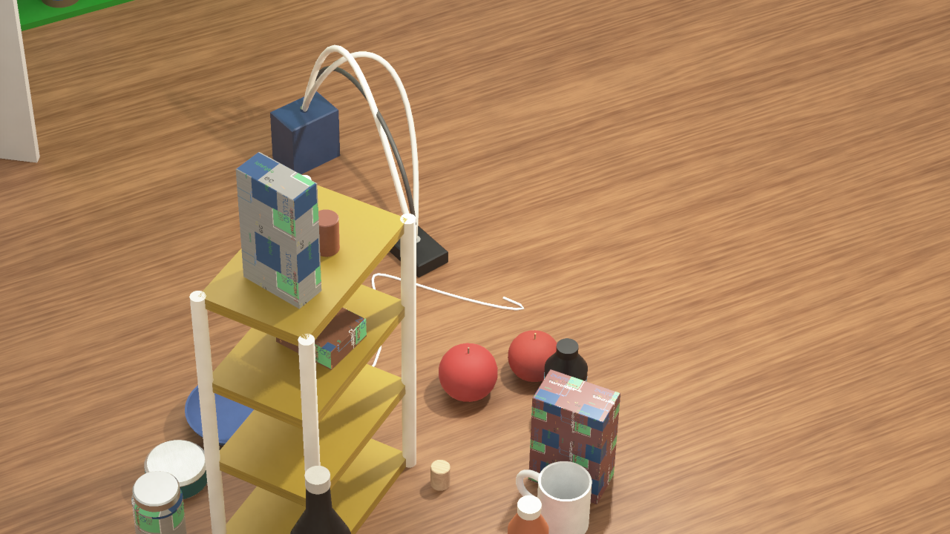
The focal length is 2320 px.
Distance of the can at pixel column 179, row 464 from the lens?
Around 3.11 m
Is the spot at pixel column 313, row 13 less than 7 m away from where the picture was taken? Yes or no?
Yes
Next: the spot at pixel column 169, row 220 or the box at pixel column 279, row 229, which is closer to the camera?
The box at pixel column 279, row 229
